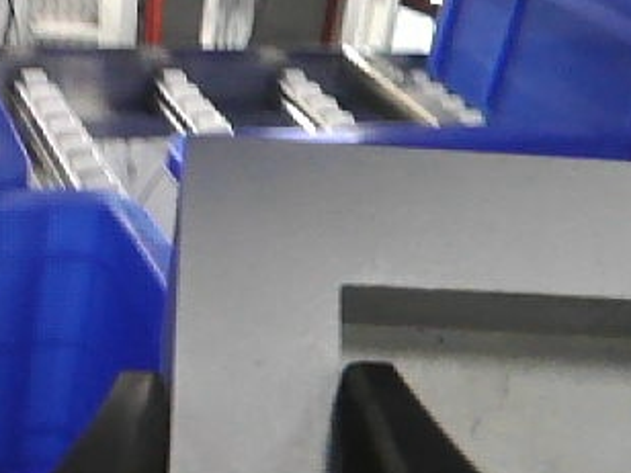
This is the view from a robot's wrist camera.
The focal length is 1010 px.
The depth of the spot at pixel (513,173) is 13.7 centimeters.
The vector from the spot at pixel (121,277) to the spot at pixel (513,173) has a length of 33.3 centimeters.
The vector from the spot at pixel (265,95) to the spot at pixel (337,191) has a length of 96.1 centimeters.
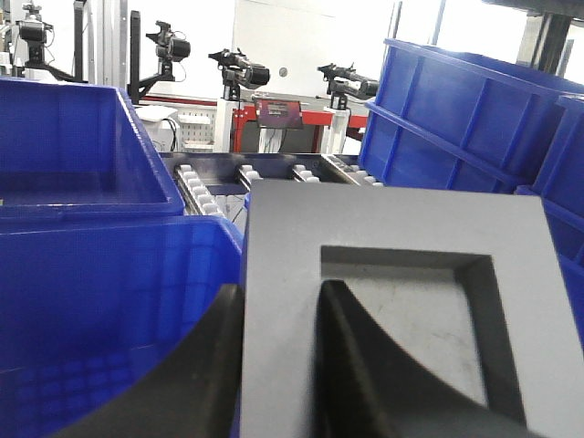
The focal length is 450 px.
The depth of the spot at pixel (435,223) is 13.3 centimeters.
The vector from the spot at pixel (312,196) to the spot at pixel (503,249) has a length of 5.8 centimeters.
The vector from the spot at pixel (435,223) to the spot at pixel (511,216) has a length of 2.4 centimeters.
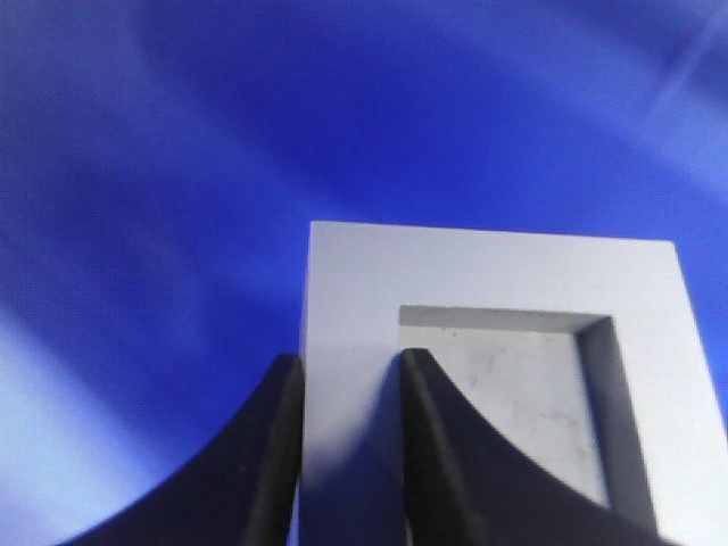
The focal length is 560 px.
The depth of the spot at pixel (643,222) is 28.4 centimeters.
The vector from the spot at pixel (122,183) to the spot at pixel (604,333) has a length of 27.1 centimeters.
The vector from the spot at pixel (572,458) to the spot at pixel (643,222) has a length of 19.7 centimeters.
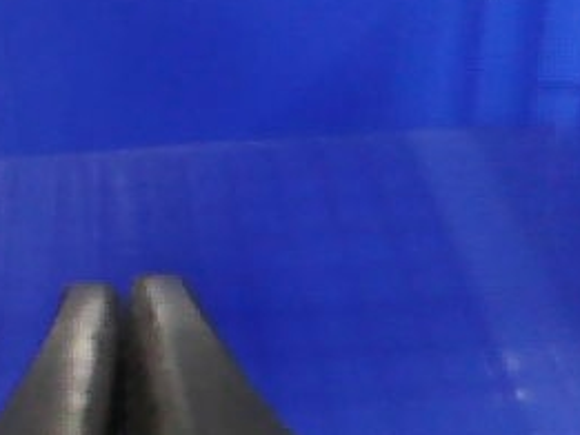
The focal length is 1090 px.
The depth of the spot at pixel (512,247) is 48.6 centimeters.
The vector from the spot at pixel (321,200) to the spot at pixel (487,9) has a length of 11.5 centimeters.
The vector from the spot at pixel (512,247) to the spot at pixel (207,411) has a length of 40.7 centimeters.
